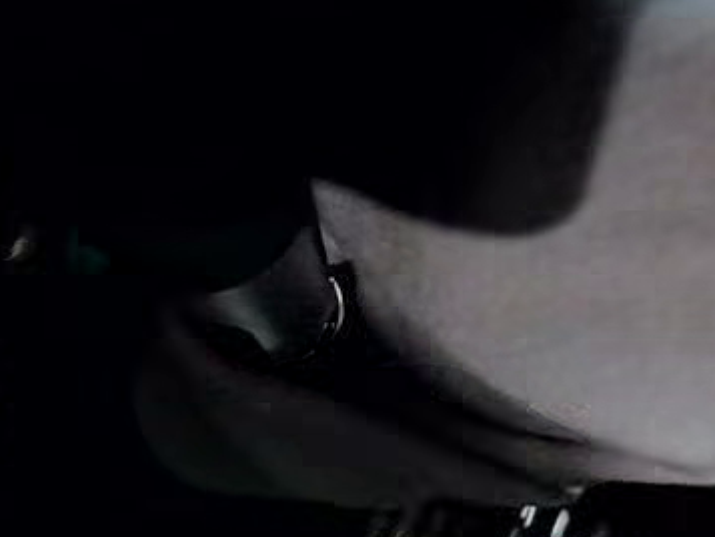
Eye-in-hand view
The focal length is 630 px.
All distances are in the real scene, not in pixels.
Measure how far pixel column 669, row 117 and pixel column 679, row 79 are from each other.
0.004 meters
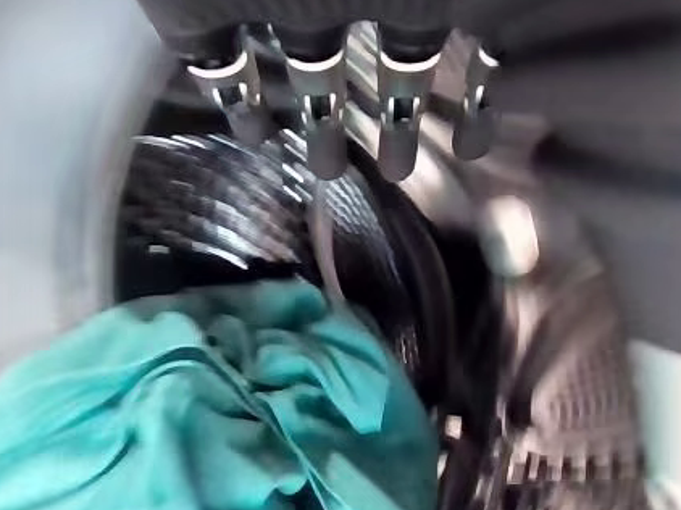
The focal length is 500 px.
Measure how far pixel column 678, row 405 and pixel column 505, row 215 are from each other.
0.068 meters
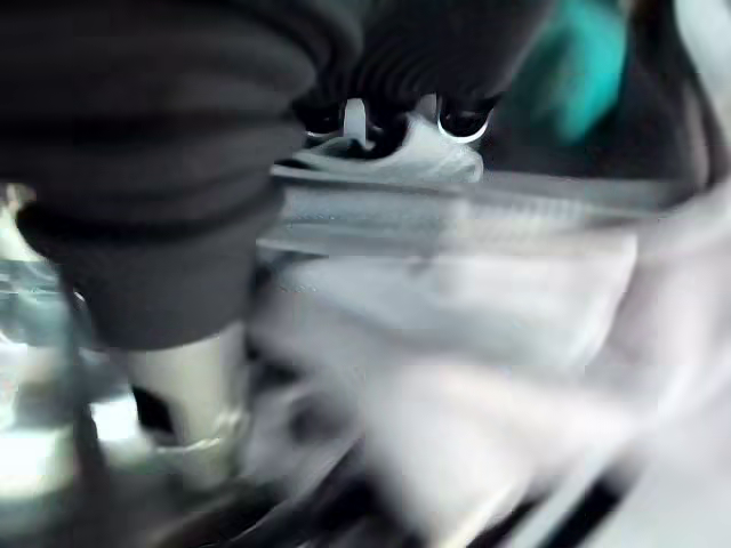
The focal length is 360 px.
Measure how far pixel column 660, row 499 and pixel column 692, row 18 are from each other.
0.154 meters
